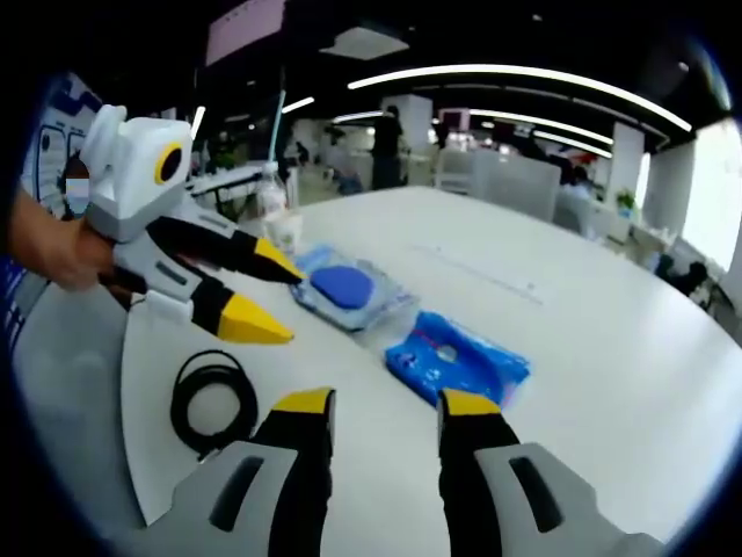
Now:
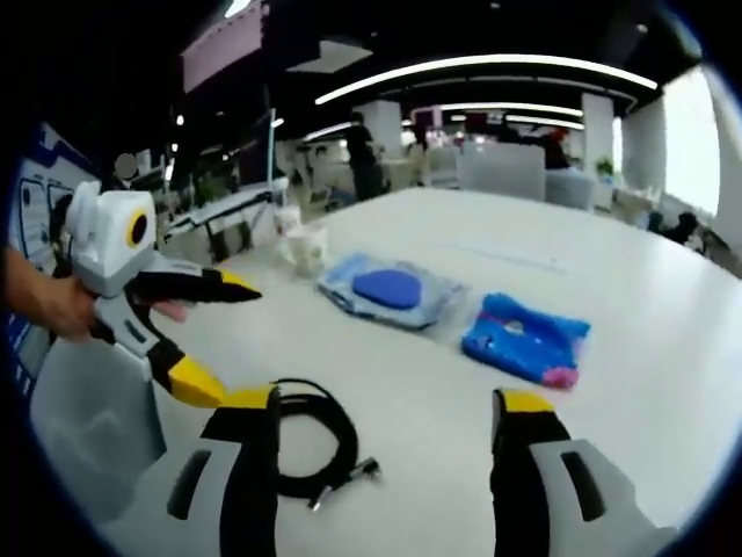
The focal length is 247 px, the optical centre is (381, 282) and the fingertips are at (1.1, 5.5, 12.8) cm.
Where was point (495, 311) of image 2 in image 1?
[429, 330]
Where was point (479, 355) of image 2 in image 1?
[398, 372]
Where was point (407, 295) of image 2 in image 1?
[356, 295]
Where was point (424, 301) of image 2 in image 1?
[370, 304]
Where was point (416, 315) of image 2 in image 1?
[355, 317]
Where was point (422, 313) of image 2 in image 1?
[361, 317]
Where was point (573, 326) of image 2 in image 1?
[508, 364]
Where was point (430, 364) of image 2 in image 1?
[353, 370]
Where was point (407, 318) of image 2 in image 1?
[344, 318]
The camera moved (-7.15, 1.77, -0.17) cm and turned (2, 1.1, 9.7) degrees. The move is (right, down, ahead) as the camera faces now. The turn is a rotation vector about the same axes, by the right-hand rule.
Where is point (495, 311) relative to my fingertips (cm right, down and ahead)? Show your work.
Match in image 1: (429, 330)
Lens distortion: too large to triangulate
Depth ~ 24.5 cm
Right of the camera ~ 12.3 cm
Down from the camera ~ 3.2 cm
Offset = (right, down, depth) - fingertips = (12.3, 3.2, 24.5) - (1.1, 5.5, 12.8) = (11.2, -2.3, 11.7) cm
Would closing now pinch that exact spot? no
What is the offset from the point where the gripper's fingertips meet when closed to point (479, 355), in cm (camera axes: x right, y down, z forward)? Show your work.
Match in image 1: (398, 372)
Lens distortion: too large to triangulate
Depth ~ 22.5 cm
Right of the camera ~ 9.8 cm
Down from the camera ~ 7.3 cm
Offset = (right, down, depth) - fingertips = (9.8, 7.3, 22.5) - (1.1, 5.5, 12.8) = (8.7, 1.8, 9.7) cm
Would closing now pinch that exact spot? no
